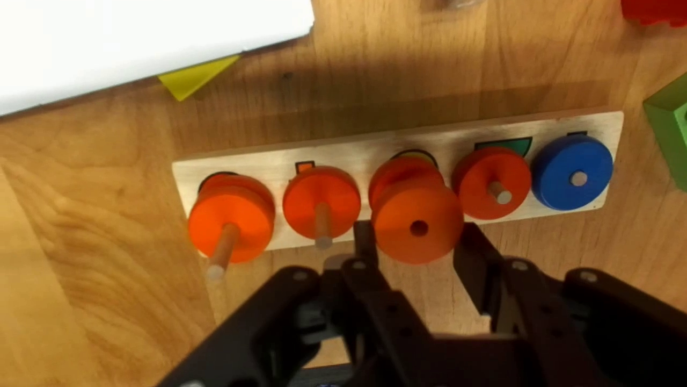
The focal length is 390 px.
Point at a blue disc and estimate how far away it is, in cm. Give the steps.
Pixel: (557, 166)
Opposite edges: (532, 177), (613, 166)
Size in pixels = √((613 - 532)² + (177 - 166)²) = 82 px
True size ≈ 3.7 cm
Depth = focal length · true size / size in pixels = 390 · 3.7 / 82 = 17.6 cm
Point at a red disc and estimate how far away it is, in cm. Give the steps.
Pixel: (480, 179)
Opposite edges: (477, 149), (507, 215)
Size in pixels = √((507 - 477)² + (215 - 149)²) = 72 px
True size ≈ 3.5 cm
Depth = focal length · true size / size in pixels = 390 · 3.5 / 72 = 19.0 cm
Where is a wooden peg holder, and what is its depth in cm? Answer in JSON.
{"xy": [351, 152], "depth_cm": 18.1}
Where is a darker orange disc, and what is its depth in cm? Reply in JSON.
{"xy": [392, 175], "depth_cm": 17.4}
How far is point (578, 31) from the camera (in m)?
0.177
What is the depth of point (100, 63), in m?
0.146
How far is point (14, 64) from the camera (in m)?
0.144
